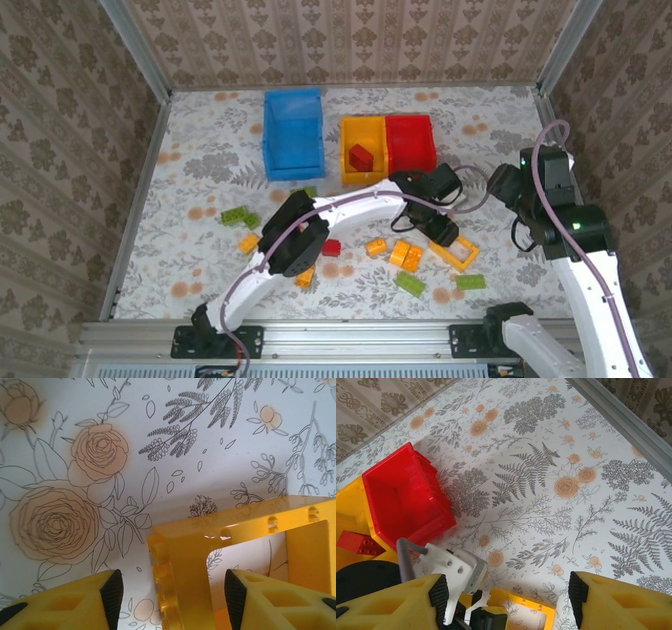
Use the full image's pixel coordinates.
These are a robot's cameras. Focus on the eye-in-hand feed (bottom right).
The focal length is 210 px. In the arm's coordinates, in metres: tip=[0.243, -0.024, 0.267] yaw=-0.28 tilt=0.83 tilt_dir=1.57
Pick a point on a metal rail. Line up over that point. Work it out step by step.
Metal rail: pixel (619, 415)
Going straight down, the gripper lands at: (553, 578)
Gap right in the image: about 0.146 m
Gap up in the image: about 0.280 m
Image right, in the arm's axes = (cos(yaw), sin(yaw)) = (cos(-0.28), sin(-0.28)) = (0.961, -0.276)
Image up, in the arm's axes = (-sin(yaw), cos(yaw)) = (0.276, 0.961)
Move = gap right * image right + gap up * image up = 0.146 * (0.961, -0.276) + 0.280 * (0.276, 0.961) = (0.218, 0.229) m
Goal = tip + move = (0.243, -0.024) + (0.218, 0.229) = (0.461, 0.205) m
Length of the move = sqrt(0.218^2 + 0.229^2) = 0.316 m
Already lined up (within 0.02 m)? 0.316 >= 0.02, so no
